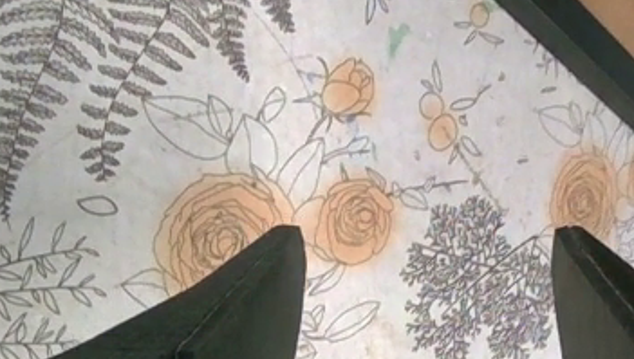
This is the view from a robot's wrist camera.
Depth of the point at 522,121 from the viewer? In m, please. Tell me briefly. 0.269 metres from the camera.
Estimate depth: the point at 284,240. In m, please. Tell me briefly. Around 0.137 metres.
How far is the point at 515,33 away from the point at 522,121? In m, please. Tell me briefly. roughly 0.031 metres
Which lies at the greater depth: the point at 307,215 or the point at 515,226? Tell me briefly. The point at 515,226, by depth.
So how far away from us is the point at 515,33 in this picture? In m, please. Tell me briefly. The point at 515,33 sits about 0.264 metres away.
depth from camera for the point at 504,215
In m, please. Tell me briefly. 0.269 metres from the camera.
Is the point at 277,110 less than 0.54 metres out from the lens? yes
If you stretched a string from the point at 515,226 straight to the point at 504,215, how long would it be? In m, please. Tell me briefly. Straight line: 0.007 metres.
